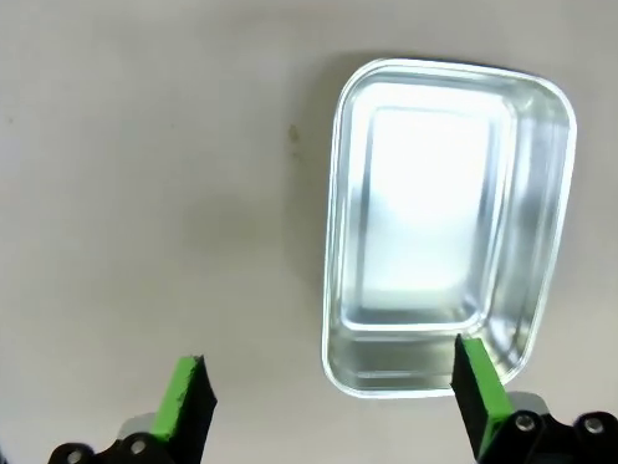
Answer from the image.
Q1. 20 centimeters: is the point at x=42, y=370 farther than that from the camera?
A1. yep

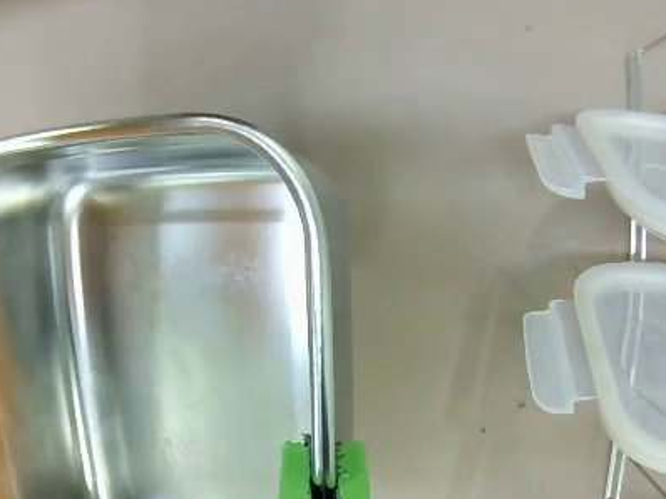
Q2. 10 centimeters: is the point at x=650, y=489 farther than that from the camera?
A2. yep

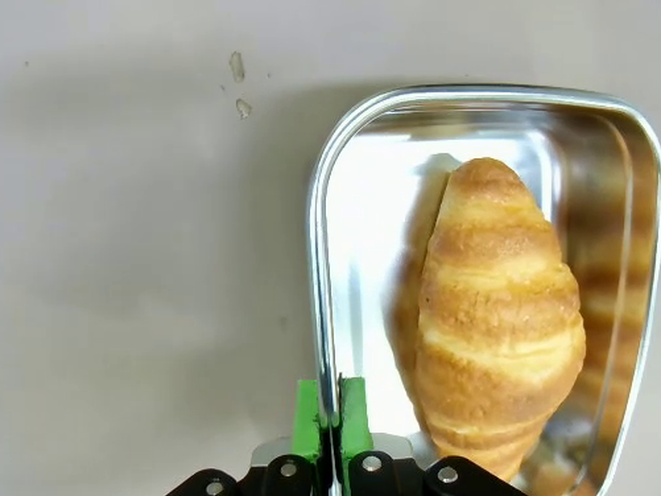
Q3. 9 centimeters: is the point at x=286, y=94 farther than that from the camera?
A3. yep

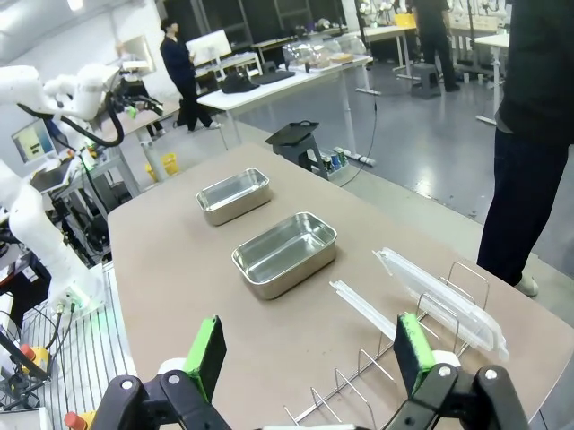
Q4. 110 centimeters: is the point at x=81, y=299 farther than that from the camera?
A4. nope

